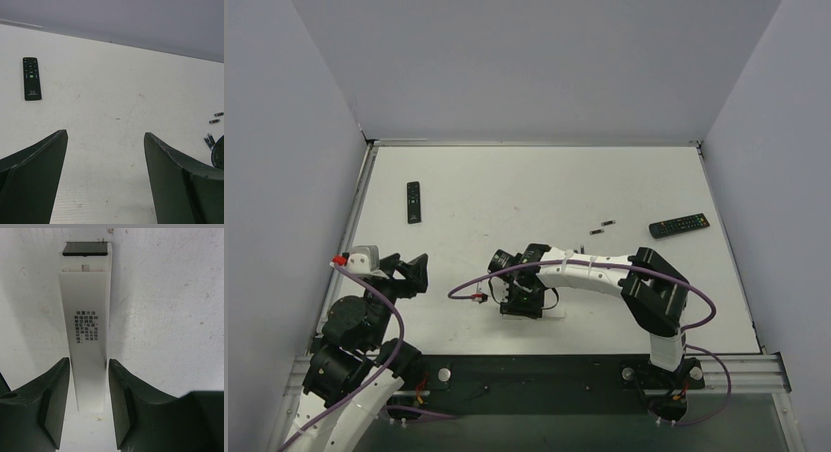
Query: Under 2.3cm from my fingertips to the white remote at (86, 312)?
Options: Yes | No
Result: No
